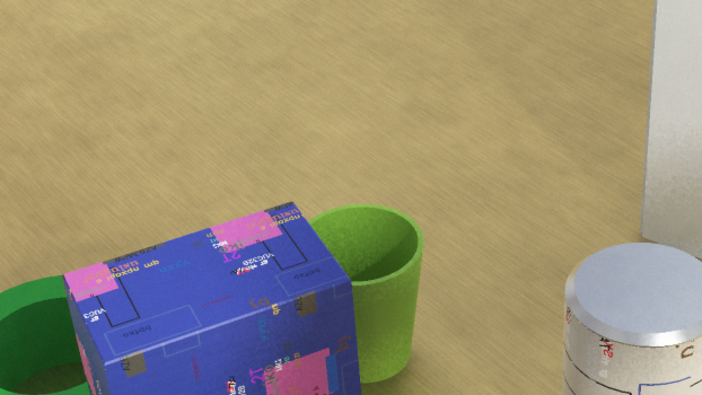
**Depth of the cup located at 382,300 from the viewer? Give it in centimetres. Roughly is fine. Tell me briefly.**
That's 74 cm.

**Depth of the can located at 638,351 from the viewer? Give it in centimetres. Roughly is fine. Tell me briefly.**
That's 64 cm.

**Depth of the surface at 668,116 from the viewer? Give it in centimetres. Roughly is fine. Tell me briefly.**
That's 81 cm.

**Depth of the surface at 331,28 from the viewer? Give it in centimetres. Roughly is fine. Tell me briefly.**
That's 111 cm.

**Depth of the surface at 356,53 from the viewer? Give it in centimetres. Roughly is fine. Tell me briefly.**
That's 107 cm.

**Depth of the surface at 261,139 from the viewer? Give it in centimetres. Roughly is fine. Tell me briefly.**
That's 99 cm.

